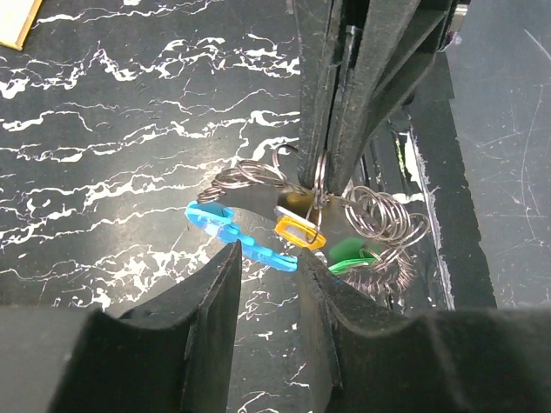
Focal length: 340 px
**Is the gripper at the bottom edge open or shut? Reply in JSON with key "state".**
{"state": "open"}

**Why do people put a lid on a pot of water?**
To make it boil faster

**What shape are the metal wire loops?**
They are round, like coils or rings.

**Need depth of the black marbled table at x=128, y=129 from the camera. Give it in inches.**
16.7 inches

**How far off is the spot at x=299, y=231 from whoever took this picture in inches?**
5.8 inches

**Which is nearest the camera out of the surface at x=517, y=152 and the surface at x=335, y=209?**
the surface at x=335, y=209

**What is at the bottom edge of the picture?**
It is a pair of black gripper fingers.

